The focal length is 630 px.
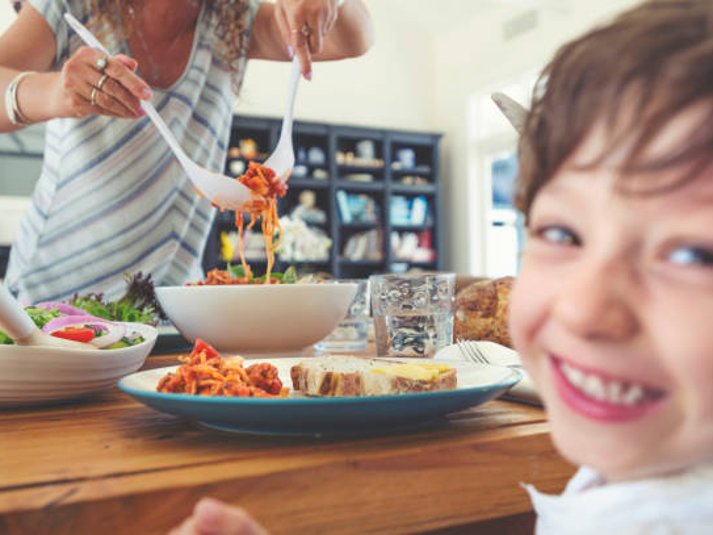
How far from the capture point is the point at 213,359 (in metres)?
0.57

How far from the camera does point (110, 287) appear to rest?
4.66ft

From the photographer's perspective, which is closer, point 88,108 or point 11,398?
point 11,398

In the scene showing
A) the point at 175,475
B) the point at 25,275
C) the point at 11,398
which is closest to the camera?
the point at 175,475

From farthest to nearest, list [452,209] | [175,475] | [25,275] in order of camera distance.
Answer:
1. [452,209]
2. [25,275]
3. [175,475]

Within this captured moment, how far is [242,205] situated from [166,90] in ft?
2.14

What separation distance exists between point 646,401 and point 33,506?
327 millimetres

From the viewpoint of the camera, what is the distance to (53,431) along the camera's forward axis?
1.71 feet

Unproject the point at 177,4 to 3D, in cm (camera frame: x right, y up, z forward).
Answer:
(-41, 60, 142)

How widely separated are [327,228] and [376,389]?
5241mm

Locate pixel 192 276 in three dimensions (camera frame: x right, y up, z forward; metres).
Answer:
(-0.40, -0.02, 1.52)

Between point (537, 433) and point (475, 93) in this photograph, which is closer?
point (537, 433)

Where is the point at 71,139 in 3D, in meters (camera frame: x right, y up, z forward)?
(-0.65, 0.29, 1.41)

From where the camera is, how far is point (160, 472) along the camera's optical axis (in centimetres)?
41

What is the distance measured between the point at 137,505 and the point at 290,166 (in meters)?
0.74

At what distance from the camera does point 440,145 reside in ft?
20.9

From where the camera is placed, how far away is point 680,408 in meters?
0.28

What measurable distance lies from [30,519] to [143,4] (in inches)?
52.5

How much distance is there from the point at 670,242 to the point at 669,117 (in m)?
0.06

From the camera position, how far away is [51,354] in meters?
0.57

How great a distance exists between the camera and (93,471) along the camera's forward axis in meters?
0.41

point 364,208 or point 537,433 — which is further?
point 364,208

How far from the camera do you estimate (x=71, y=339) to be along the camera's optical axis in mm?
645
